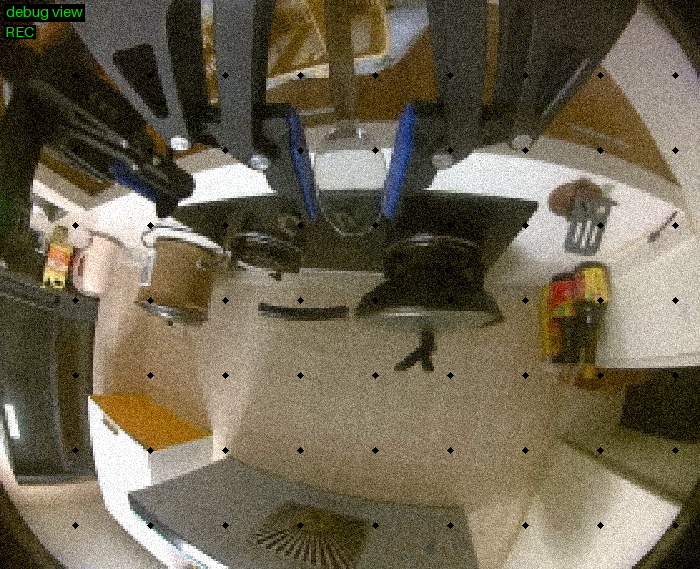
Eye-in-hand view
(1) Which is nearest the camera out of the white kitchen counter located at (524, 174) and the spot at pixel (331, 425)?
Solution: white kitchen counter located at (524, 174)
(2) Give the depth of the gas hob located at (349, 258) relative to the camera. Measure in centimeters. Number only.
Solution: 68.7
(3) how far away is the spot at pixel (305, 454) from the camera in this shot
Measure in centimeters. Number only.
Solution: 76.9
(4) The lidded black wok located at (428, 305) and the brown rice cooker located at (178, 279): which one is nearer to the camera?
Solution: lidded black wok
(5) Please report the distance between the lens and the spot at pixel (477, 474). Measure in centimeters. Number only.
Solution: 62.4
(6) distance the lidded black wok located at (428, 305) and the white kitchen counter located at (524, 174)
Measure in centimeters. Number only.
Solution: 24.8
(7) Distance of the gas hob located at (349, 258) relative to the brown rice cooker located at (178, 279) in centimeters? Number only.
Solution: 50.9
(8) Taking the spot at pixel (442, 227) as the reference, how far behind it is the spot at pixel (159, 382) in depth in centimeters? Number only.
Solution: 52.9
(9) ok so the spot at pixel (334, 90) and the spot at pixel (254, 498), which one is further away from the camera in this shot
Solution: spot at pixel (254, 498)
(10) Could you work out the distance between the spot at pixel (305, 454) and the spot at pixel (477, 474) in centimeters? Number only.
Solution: 58.2
